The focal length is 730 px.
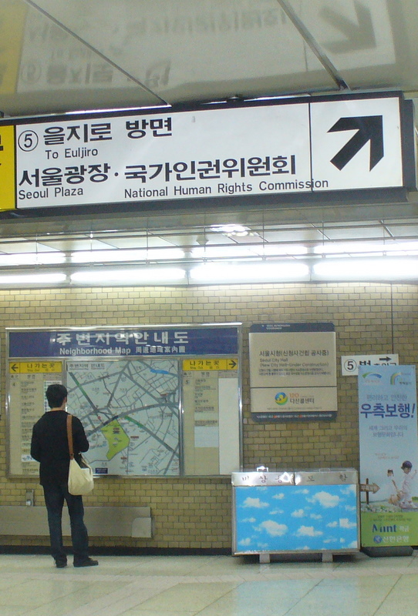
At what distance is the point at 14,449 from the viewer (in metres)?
8.77

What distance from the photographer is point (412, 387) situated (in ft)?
27.2

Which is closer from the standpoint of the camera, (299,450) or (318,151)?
(318,151)

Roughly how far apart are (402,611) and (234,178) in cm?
366

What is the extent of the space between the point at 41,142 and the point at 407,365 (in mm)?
5820

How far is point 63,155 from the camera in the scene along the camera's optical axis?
3.56 m

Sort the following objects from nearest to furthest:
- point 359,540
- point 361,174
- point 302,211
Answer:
point 361,174, point 302,211, point 359,540

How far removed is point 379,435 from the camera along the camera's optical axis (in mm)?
8211

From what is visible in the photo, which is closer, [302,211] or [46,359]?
[302,211]

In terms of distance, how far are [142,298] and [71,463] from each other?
97.0 inches

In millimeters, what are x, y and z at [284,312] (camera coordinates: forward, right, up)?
(8617, 901, -50)

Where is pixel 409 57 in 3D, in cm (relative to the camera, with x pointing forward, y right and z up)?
(312, 86, 108)

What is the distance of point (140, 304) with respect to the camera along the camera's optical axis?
28.8ft

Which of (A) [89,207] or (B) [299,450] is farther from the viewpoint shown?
(B) [299,450]

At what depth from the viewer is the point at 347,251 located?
27.9 feet

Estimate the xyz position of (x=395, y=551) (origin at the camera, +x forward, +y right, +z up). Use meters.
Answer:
(7.98, 2.05, -2.68)

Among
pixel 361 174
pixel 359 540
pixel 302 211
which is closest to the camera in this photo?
pixel 361 174

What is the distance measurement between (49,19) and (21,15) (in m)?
0.11

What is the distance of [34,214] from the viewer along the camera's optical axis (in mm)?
3590

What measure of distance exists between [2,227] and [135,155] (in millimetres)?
3689

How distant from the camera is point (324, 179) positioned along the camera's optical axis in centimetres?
330

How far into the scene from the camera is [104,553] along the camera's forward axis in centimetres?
864

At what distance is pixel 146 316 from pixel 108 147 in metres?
5.31
